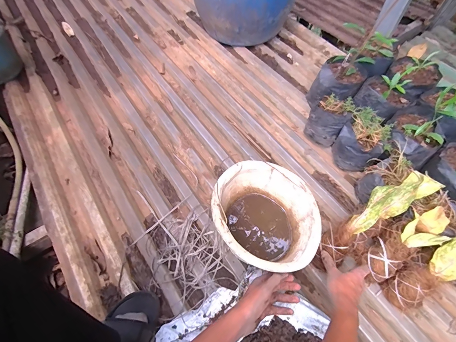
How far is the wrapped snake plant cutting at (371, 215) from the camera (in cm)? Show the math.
Opposite edges: (318, 253), (425, 174)
Actual size ≈ 30.7 cm
Size in pixels = √((425 - 318)² + (253 - 174)²) = 133 px
Focal length ≈ 260 px
Depth = focal length × actual size / size in pixels = 260 × 30.7 / 133 = 60.0 cm
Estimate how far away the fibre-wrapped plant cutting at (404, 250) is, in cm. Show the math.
Opposite edges: (369, 272), (455, 238)
Actual size ≈ 21.5 cm
Size in pixels = √((455 - 369)² + (272 - 238)²) = 92 px
Depth = focal length × actual size / size in pixels = 260 × 21.5 / 92 = 60.8 cm
